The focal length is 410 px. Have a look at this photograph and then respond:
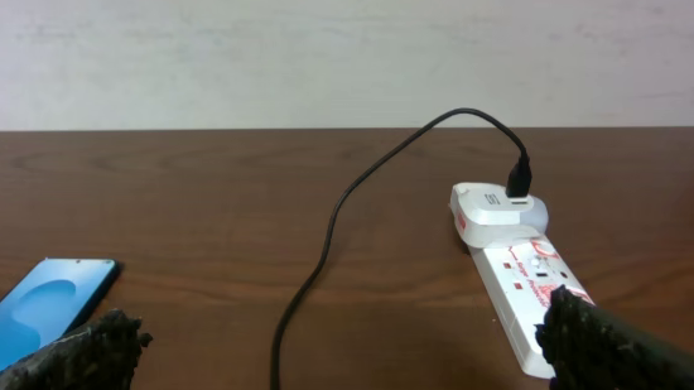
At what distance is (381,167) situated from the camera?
1.674ft

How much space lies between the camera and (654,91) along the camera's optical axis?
59.1cm

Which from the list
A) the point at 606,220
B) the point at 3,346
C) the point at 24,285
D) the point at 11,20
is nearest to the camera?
the point at 3,346

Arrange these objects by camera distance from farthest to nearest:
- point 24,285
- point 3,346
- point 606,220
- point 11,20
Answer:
point 11,20 → point 606,220 → point 24,285 → point 3,346

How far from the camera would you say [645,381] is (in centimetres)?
6.8

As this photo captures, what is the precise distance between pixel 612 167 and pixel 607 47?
0.17 m

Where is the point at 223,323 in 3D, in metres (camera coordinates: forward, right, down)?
(0.301, -0.092, 0.096)

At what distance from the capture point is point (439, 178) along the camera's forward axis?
1.597 ft

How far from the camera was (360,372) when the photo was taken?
0.883ft

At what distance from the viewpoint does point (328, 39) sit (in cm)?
54.1

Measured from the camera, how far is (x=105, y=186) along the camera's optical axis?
1.531 ft

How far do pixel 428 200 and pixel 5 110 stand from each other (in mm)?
632

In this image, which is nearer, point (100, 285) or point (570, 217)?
point (100, 285)

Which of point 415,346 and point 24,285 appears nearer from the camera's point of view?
point 415,346

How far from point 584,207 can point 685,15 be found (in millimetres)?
321

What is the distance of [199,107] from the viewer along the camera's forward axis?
0.59 m

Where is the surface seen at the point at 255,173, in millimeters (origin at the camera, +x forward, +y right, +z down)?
(496, -112, -26)

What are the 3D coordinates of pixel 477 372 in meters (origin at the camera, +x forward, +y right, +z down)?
(0.271, 0.085, 0.116)

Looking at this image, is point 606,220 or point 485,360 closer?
point 485,360

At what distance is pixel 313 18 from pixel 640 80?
458 millimetres

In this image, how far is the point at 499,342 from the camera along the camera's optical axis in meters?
0.29

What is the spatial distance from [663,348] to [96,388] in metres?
0.10

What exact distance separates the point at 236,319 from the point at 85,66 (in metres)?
0.47
